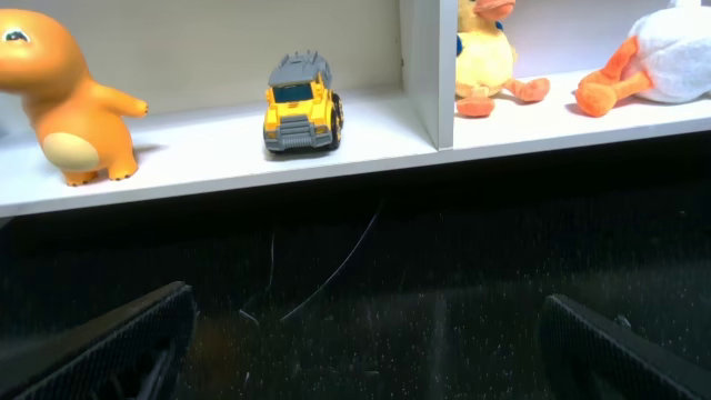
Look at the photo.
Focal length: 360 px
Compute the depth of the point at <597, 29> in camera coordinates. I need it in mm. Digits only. 397
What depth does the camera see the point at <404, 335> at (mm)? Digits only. 261
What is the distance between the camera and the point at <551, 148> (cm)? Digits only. 28.2
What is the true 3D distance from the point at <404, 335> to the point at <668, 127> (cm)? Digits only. 26.2
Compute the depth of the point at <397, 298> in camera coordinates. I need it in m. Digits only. 0.290
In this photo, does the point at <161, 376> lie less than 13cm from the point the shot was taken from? Yes
